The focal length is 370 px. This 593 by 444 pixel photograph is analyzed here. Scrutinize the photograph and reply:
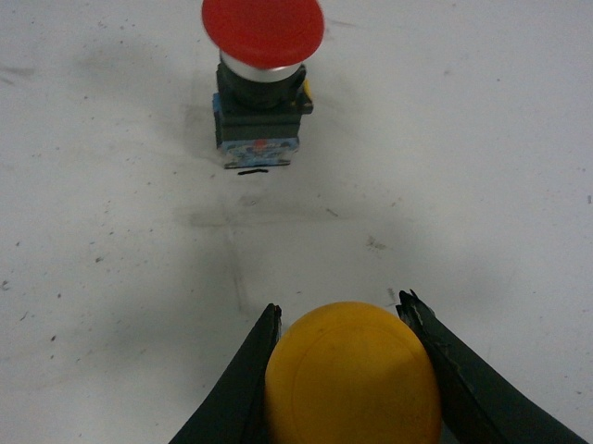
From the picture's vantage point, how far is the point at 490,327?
171mm

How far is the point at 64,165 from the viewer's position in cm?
16.5

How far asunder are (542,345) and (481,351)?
0.033 metres

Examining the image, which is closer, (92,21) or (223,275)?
(223,275)

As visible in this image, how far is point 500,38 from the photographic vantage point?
23.8 cm

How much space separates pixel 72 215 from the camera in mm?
158

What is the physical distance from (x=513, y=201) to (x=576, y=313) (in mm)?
63

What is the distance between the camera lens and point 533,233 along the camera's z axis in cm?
19.2

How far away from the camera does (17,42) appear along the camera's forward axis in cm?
18.2

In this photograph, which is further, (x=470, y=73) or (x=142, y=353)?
(x=470, y=73)

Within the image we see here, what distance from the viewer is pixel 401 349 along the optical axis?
3.00 inches

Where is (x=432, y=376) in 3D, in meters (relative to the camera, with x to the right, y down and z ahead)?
(0.029, 0.032, 0.078)

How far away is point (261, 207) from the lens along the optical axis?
17.3 centimetres

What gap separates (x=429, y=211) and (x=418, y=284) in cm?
3.9

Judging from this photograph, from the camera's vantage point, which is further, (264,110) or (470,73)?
(470,73)

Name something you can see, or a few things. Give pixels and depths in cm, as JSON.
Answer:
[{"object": "yellow button", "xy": [351, 379], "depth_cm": 7.2}, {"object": "red-capped button", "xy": [261, 28], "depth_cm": 11.3}]

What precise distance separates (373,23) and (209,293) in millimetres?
187

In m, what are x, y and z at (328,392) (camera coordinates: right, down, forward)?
(0.006, 0.032, 0.070)
